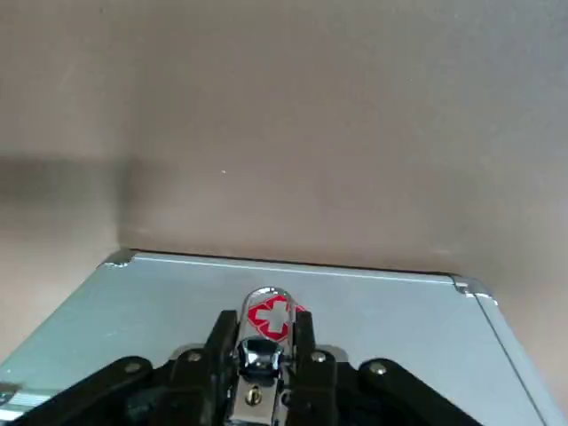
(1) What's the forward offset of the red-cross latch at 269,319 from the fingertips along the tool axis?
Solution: Approx. 0.7 cm.
